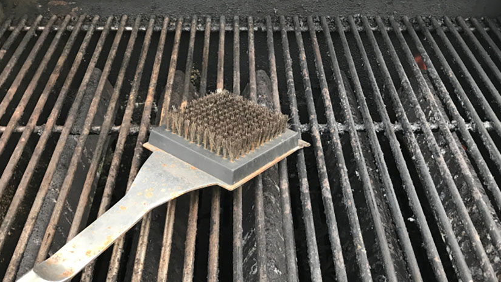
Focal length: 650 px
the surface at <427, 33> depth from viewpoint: 0.807 m
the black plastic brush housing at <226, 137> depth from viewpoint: 0.542 m
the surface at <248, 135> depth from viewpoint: 0.550 m
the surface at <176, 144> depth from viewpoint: 0.558 m
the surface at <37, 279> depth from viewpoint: 0.440 m
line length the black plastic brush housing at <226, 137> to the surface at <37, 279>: 0.189 m
